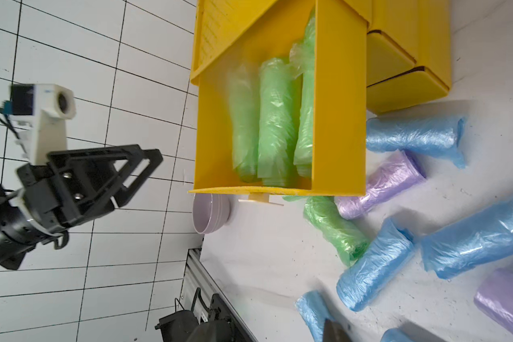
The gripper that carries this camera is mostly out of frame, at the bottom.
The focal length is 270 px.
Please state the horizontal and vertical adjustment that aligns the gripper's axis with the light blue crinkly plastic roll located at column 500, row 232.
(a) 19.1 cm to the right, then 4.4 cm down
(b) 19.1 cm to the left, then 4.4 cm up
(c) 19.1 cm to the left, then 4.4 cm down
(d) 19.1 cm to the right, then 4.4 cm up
a
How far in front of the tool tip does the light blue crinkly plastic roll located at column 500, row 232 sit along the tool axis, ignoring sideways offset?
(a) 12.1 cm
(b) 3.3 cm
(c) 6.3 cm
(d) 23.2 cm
a
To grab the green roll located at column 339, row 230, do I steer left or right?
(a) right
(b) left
a
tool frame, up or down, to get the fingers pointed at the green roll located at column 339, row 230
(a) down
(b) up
a
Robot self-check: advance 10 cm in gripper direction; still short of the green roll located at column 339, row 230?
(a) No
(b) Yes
b
